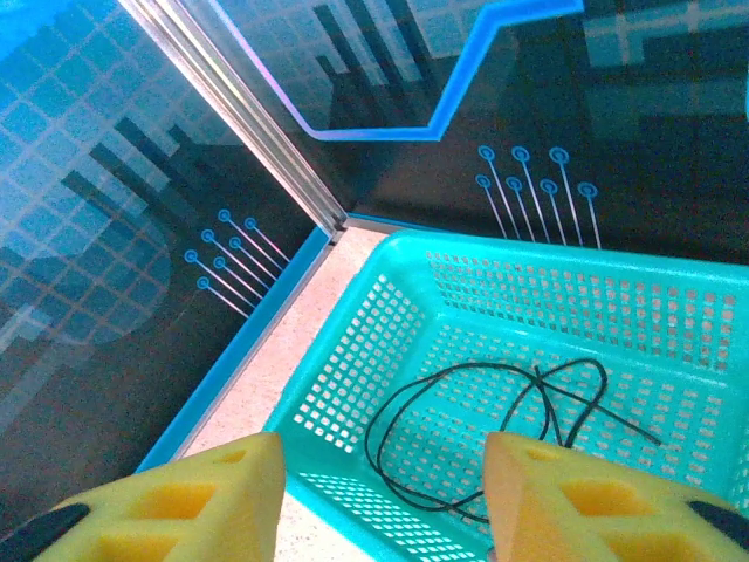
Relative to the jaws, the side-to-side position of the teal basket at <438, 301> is 6 centimeters to the right.
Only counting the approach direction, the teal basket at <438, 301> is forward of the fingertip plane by 37 centimeters.
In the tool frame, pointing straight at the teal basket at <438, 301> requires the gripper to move down.
